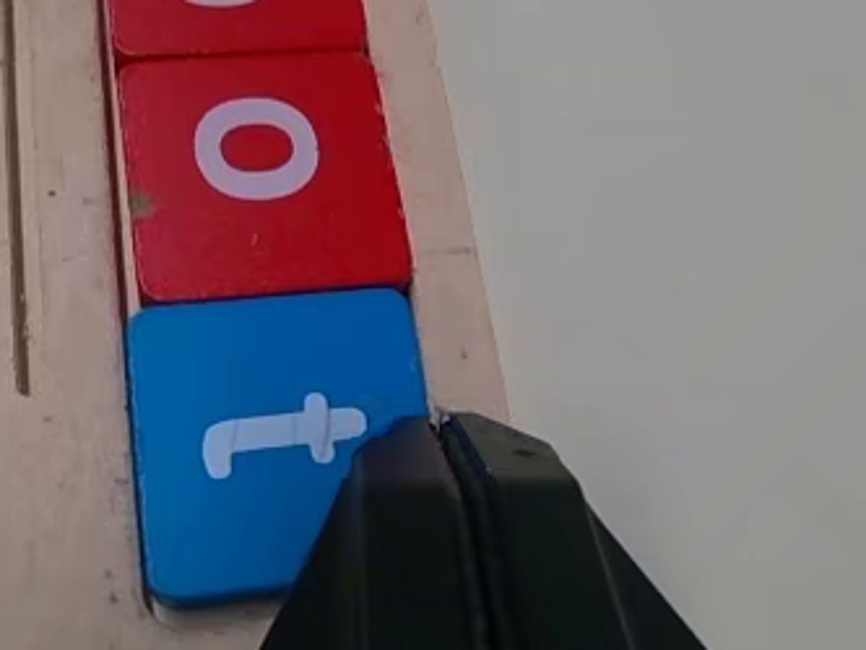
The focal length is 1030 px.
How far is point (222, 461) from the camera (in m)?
0.10
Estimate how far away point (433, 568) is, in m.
0.07
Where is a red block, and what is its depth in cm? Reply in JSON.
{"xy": [261, 183], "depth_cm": 11.0}
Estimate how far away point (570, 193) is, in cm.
13.4
